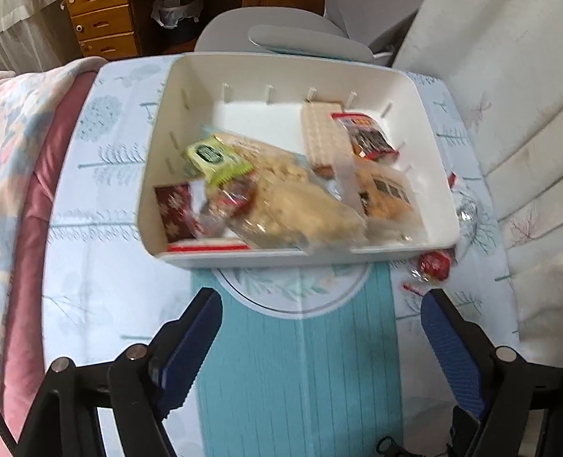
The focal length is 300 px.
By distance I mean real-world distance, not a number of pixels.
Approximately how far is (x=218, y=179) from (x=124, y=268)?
144 millimetres

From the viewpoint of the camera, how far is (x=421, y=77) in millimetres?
451

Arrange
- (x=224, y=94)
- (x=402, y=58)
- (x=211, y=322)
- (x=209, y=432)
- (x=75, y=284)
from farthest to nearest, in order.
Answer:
(x=402, y=58) > (x=224, y=94) > (x=75, y=284) > (x=209, y=432) > (x=211, y=322)

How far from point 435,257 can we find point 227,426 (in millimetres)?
291

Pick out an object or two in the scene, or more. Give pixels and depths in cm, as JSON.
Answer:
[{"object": "white bin", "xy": [435, 177], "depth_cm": 29.8}, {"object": "small table", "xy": [80, 273], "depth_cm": 27.6}]

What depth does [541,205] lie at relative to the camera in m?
0.29

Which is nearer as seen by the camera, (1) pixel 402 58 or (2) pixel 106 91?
(2) pixel 106 91

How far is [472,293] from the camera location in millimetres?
319

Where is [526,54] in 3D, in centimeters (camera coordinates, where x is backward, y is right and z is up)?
(-26.2, 34.8, 25.5)

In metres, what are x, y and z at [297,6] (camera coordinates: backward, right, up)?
(-0.927, 0.033, 0.870)

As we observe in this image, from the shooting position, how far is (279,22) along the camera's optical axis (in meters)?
0.73

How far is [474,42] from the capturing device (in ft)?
1.16

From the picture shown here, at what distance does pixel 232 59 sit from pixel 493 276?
0.44m

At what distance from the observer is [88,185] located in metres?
0.31

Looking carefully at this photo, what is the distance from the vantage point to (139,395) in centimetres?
5.8

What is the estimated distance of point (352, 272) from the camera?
313mm

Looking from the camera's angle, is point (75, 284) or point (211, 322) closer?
point (211, 322)

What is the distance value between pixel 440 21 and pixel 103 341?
66.5 centimetres
